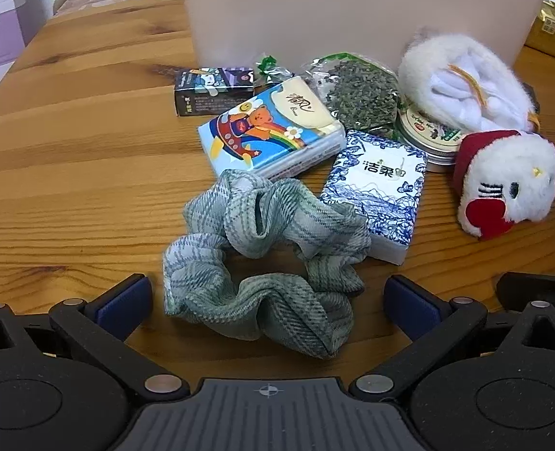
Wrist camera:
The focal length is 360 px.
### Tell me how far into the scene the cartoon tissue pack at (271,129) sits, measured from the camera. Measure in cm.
about 17.2 cm

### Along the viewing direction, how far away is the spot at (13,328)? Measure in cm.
about 7.1 cm

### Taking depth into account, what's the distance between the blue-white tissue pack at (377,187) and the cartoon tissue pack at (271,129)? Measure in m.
about 0.058 m

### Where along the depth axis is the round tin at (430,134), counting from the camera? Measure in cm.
about 19.1 cm

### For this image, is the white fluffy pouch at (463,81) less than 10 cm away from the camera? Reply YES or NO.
NO

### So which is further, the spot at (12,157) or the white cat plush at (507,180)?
the spot at (12,157)

